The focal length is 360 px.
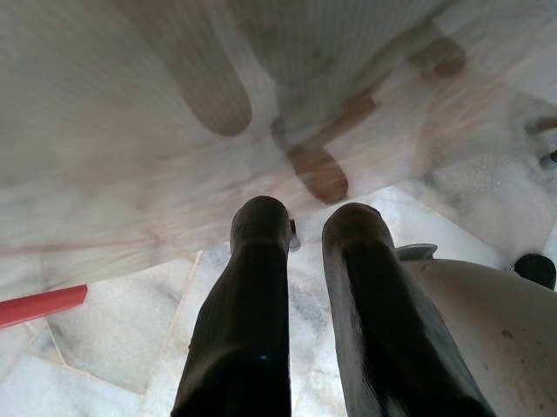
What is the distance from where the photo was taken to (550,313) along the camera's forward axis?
0.14m

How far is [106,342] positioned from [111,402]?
120 mm

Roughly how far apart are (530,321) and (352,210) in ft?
0.34

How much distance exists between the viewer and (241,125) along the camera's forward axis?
0.09 meters

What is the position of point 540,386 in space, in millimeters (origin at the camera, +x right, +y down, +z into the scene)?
(90, 62, 120)

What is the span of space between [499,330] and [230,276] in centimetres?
13.0

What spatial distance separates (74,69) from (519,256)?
2.375ft

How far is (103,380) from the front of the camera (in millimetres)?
683

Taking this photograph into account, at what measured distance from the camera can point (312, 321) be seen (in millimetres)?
647

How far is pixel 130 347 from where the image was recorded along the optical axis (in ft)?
2.22

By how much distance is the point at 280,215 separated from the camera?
9.8 cm

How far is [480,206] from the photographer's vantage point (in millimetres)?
625

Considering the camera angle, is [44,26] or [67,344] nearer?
[44,26]

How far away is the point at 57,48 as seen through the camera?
0.328 ft

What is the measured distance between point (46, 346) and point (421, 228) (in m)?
0.76

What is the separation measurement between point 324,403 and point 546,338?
0.60 meters

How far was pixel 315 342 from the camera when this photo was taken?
647 mm

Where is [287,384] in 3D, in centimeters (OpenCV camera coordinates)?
(0.1, 3.4, 6.6)

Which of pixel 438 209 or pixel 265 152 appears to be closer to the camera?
pixel 265 152

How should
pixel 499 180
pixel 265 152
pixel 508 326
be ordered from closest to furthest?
1. pixel 265 152
2. pixel 508 326
3. pixel 499 180

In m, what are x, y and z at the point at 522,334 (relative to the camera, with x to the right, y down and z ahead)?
(0.096, 0.050, 0.136)

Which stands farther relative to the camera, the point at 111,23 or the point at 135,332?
the point at 135,332

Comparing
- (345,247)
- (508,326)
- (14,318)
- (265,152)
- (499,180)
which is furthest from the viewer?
(499,180)
